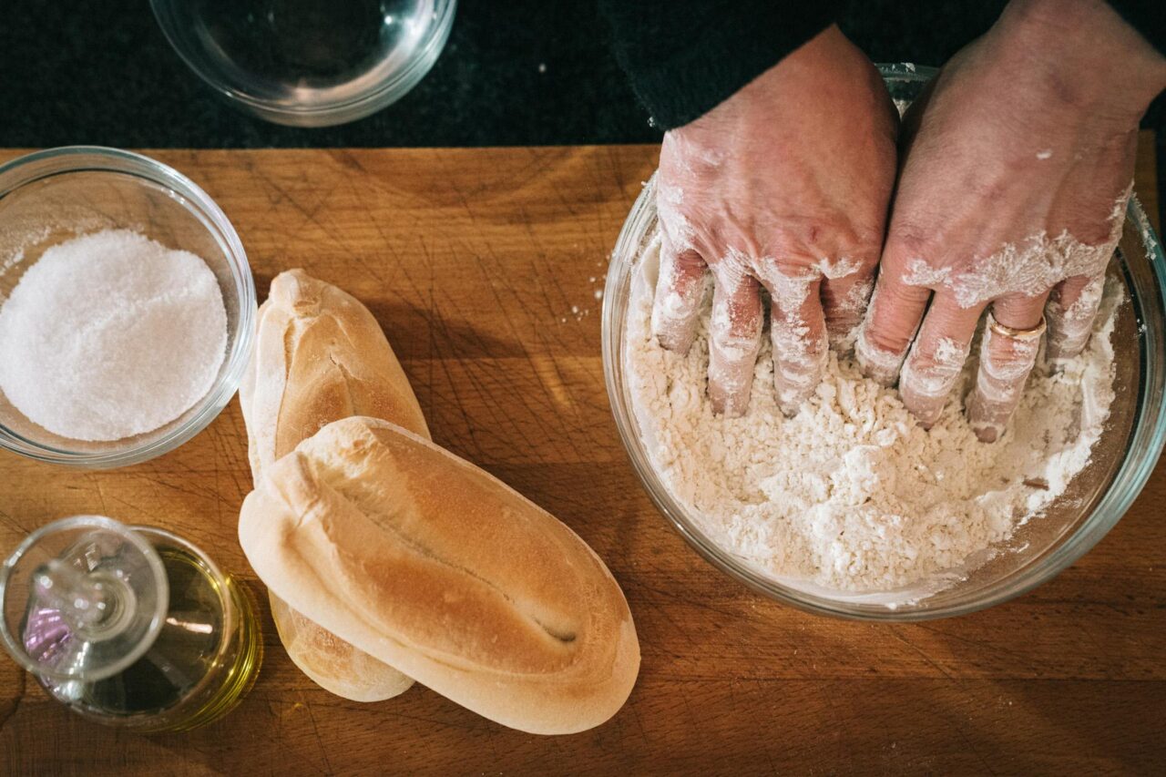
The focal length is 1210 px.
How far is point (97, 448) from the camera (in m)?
0.541
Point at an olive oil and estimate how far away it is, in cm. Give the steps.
Position in the image: (176, 656)
Edges: (74, 707), (253, 605)
Size in the image = √((253 − 74)² + (707 − 605)²) = 206 px
True size ≈ 8.8 cm
Distance from the camera = focal length × true size / size in the image = 1210 × 8.8 / 206 = 51.7 cm
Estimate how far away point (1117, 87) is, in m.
0.421
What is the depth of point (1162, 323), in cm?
51.7
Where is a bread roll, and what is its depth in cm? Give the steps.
Position in the image: (302, 399)
Edges: (306, 273), (337, 693)
Size in the image = √((337 − 306)² + (693 − 273)²) = 421 px
True size ≈ 18.1 cm
Distance from the camera = focal length × true size / size in the image = 1210 × 18.1 / 421 = 52.0 cm
